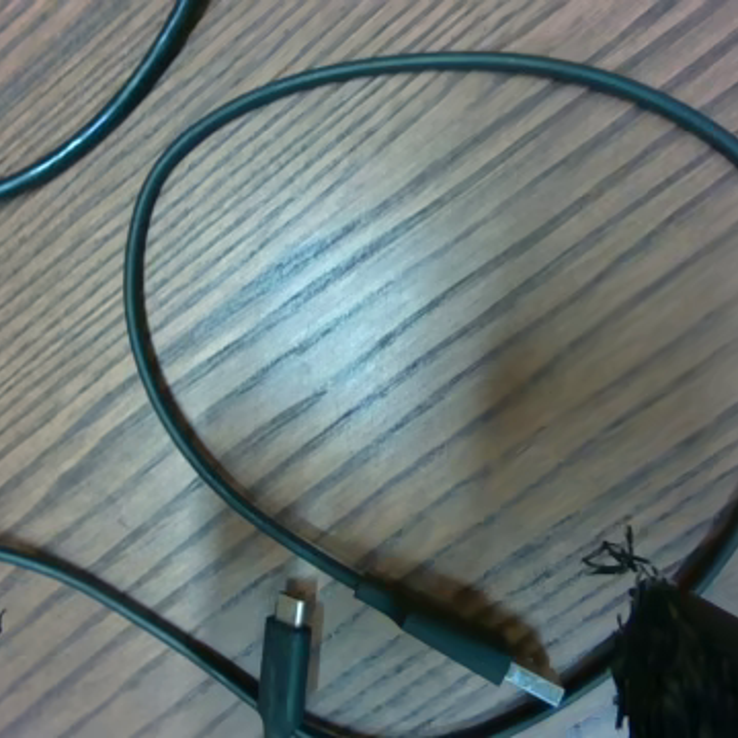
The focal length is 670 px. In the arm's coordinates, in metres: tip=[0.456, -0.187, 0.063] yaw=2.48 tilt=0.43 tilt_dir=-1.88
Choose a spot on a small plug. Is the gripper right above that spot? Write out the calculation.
Small plug: pixel (285, 657)
Spot straight below the gripper: (358, 504)
Offset right in the image ~ -0.016 m
Offset up in the image ~ -0.034 m
Image right, in the arm's axes = (cos(yaw), sin(yaw)) = (cos(2.48), sin(2.48)) = (-0.789, 0.614)
Image up, in the arm's axes = (-sin(yaw), cos(yaw)) = (-0.614, -0.789)
Move = offset right * image right + offset up * image up = -0.016 * (-0.789, 0.614) + (-0.034) * (-0.614, -0.789) = (0.034, 0.017) m
Target = tip + move = (0.456, -0.187) + (0.034, 0.017) = (0.490, -0.170) m
Length of the move = sqrt(0.034**2 + 0.017**2) = 0.038 m
Lined up (within 0.02 m)? 0.038 >= 0.02, so no
